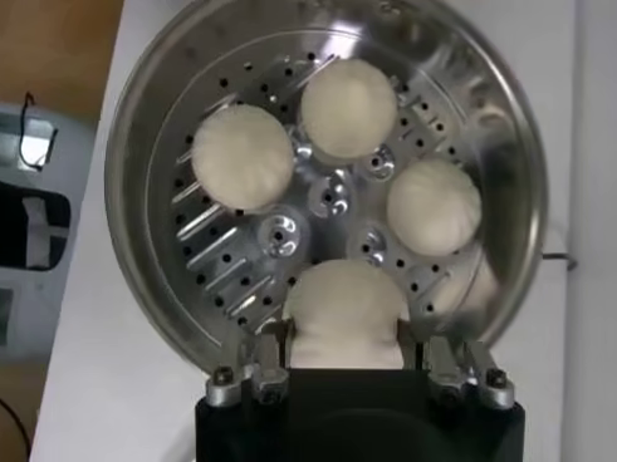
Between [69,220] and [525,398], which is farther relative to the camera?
[69,220]

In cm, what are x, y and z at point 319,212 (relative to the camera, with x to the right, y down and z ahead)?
(1.0, -1.5, 33.5)

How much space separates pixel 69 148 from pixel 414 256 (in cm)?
91.7

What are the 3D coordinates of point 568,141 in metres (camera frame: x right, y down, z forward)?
(0.353, -0.122, 0.539)

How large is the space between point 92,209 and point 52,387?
18.9 centimetres

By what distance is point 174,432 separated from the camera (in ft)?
1.434

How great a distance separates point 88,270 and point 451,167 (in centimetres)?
38.3

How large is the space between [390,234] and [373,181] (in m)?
0.046

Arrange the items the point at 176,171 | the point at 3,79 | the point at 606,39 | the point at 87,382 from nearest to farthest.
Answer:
the point at 176,171, the point at 87,382, the point at 606,39, the point at 3,79

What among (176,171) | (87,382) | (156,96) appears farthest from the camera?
(87,382)

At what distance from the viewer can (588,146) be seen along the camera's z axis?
515 mm

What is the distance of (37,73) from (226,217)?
1162 mm

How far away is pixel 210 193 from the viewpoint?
308 millimetres

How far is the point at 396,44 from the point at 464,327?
0.235 metres

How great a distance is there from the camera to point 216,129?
0.293 metres

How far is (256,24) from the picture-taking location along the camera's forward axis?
0.316 metres

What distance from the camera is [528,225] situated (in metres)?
0.291

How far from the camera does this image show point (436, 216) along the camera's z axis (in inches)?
11.99

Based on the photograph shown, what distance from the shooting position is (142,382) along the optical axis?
1.445 feet

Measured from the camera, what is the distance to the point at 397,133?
351 millimetres

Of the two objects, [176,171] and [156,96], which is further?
[176,171]

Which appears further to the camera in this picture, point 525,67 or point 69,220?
point 69,220

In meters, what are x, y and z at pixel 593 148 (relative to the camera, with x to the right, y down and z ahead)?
(0.366, -0.105, 0.508)
